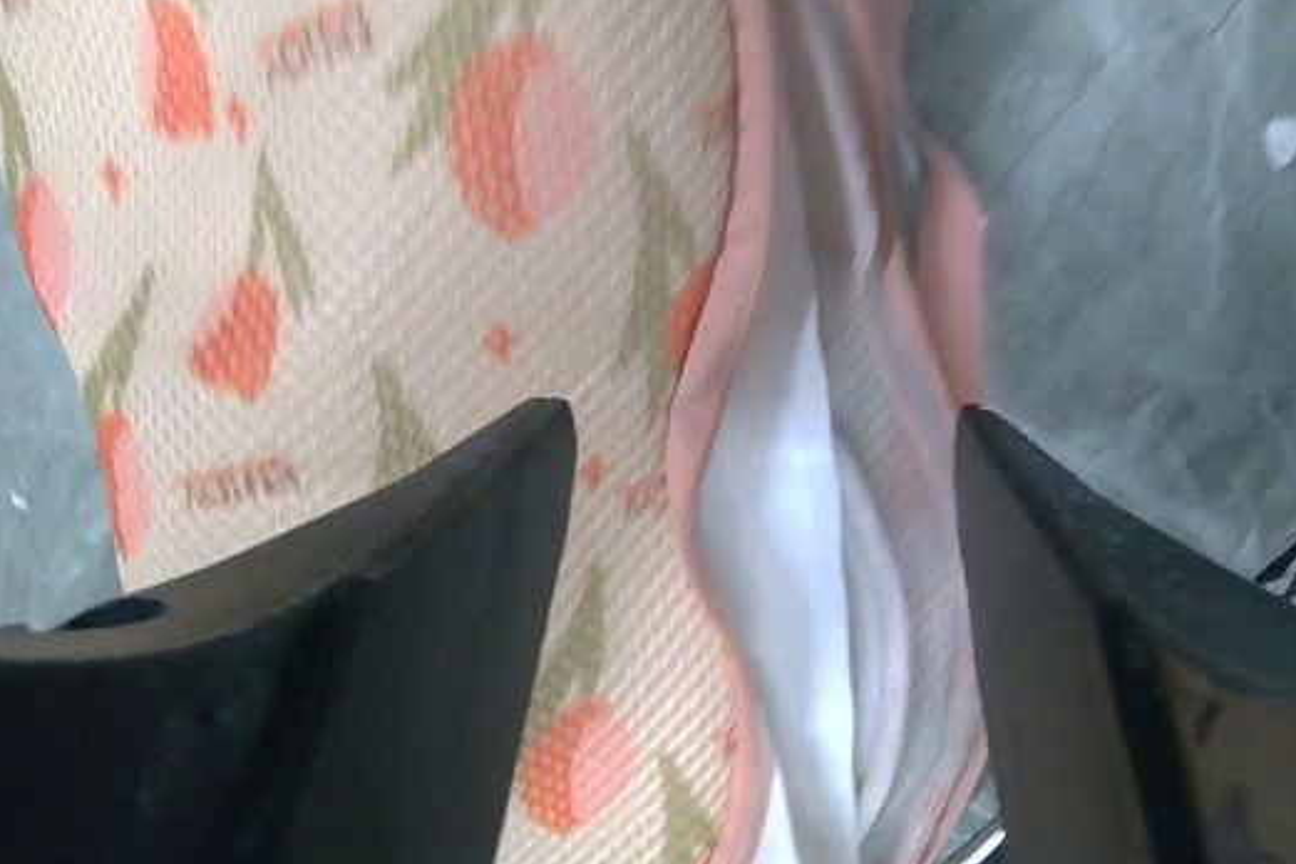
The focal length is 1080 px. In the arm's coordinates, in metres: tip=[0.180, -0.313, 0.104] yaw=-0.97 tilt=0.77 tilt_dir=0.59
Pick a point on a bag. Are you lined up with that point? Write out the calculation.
Bag: pixel (425, 11)
Where the gripper would land if it went straight down: (770, 368)
Offset right in the picture ≈ -0.049 m
Offset up in the picture ≈ 0.056 m
Picture right, in the arm's axes = (cos(yaw), sin(yaw)) = (cos(-0.97), sin(-0.97)) = (0.565, -0.825)
Picture up, in the arm's axes = (-sin(yaw), cos(yaw)) = (0.825, 0.565)
Move = offset right · picture right + offset up · picture up = -0.049 · (0.565, -0.825) + 0.056 · (0.825, 0.565) = (0.019, 0.072) m
Target = tip + move = (0.180, -0.313) + (0.019, 0.072) = (0.199, -0.241) m
Distance to move = √(0.019² + 0.072²) = 0.074 m
Lined up (within 0.02 m)? 0.074 ≥ 0.02, so no
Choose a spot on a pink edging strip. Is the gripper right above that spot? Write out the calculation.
Pink edging strip: pixel (746, 229)
Where the gripper would land if it went straight down: (770, 368)
Offset right in the picture ≈ -0.004 m
Offset up in the picture ≈ 0.024 m
Picture right, in the arm's axes = (cos(yaw), sin(yaw)) = (cos(-0.97), sin(-0.97)) = (0.565, -0.825)
Picture up, in the arm's axes = (-sin(yaw), cos(yaw)) = (0.825, 0.565)
Move = offset right · picture right + offset up · picture up = -0.004 · (0.565, -0.825) + 0.024 · (0.825, 0.565) = (0.018, 0.017) m
Target = tip + move = (0.180, -0.313) + (0.018, 0.017) = (0.198, -0.296) m
Distance to move = √(0.018² + 0.017²) = 0.025 m
Lined up (within 0.02 m)? 0.025 ≥ 0.02, so no
